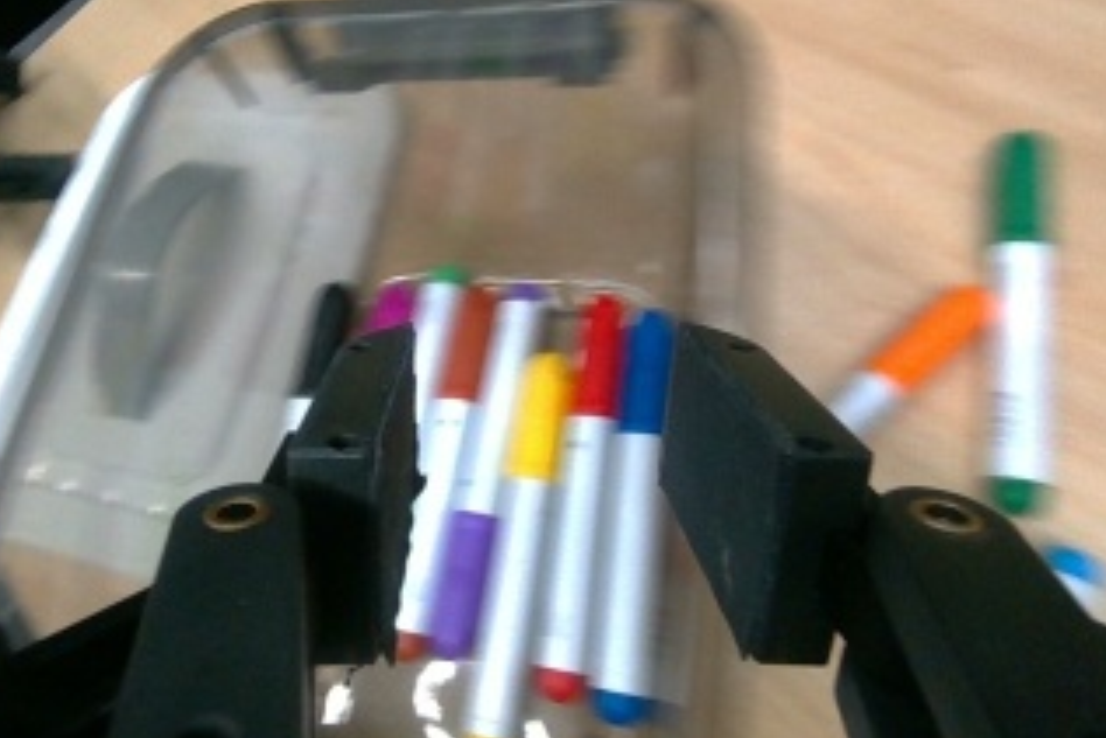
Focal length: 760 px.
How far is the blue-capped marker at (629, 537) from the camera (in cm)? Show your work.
Actual span: about 13.3 cm
Edges: (619, 725), (642, 313)
Span in pixels = sqrt((642 - 619)^2 + (725 - 313)^2) = 413 px
Depth = focal length * actual span / span in pixels = 760 * 13.3 / 413 = 24.5 cm
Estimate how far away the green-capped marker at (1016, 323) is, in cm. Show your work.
Actual span: about 1.7 cm
Edges: (995, 323), (1051, 323)
Span in pixels = 1051 - 995 = 56 px
Depth = focal length * actual span / span in pixels = 760 * 1.7 / 56 = 23.1 cm
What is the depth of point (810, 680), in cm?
23.1
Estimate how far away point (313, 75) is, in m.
0.226
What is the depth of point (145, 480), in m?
0.309
